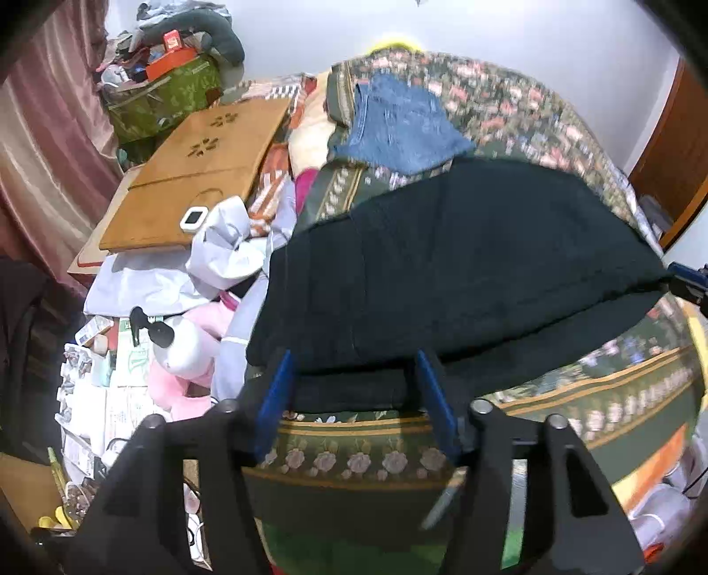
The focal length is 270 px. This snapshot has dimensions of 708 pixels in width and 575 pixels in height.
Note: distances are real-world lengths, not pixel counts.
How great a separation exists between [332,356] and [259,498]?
93mm

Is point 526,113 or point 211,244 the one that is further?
point 526,113

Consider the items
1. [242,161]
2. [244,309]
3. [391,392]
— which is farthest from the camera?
[242,161]

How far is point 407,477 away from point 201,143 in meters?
0.680

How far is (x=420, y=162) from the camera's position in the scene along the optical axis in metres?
0.430

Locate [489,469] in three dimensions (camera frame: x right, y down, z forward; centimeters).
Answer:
(3.3, 4.5, 4.9)

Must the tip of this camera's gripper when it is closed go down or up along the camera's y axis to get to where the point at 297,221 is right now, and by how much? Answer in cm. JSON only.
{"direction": "up", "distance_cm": 11.2}

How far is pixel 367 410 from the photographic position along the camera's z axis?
135mm

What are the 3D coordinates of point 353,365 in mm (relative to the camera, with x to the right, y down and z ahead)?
(-1, 43, 142)

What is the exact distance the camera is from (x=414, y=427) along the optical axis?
117 millimetres

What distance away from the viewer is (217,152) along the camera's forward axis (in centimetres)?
46.4

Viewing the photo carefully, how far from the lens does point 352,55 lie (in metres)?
1.090

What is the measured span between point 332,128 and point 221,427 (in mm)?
530

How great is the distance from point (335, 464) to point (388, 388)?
48mm

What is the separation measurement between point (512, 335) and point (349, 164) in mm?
331

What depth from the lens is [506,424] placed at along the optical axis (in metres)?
0.064

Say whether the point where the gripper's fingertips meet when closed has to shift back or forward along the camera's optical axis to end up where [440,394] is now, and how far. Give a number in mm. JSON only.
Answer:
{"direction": "back", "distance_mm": 47}

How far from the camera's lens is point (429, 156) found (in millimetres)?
436

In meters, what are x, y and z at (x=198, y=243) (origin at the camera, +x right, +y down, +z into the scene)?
(-0.205, -0.054, 0.311)

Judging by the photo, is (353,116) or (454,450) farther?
(353,116)

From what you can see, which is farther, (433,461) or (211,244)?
(211,244)

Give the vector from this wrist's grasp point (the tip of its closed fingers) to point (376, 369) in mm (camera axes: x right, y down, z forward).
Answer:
(12, 11, 11)

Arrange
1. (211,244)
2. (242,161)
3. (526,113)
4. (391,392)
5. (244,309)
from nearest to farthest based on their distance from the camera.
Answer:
(391,392)
(244,309)
(211,244)
(242,161)
(526,113)

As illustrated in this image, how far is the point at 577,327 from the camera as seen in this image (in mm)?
120

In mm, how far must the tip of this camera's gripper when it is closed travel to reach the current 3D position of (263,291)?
185

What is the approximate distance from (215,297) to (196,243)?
0.316ft

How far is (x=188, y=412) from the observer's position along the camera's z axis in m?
0.271
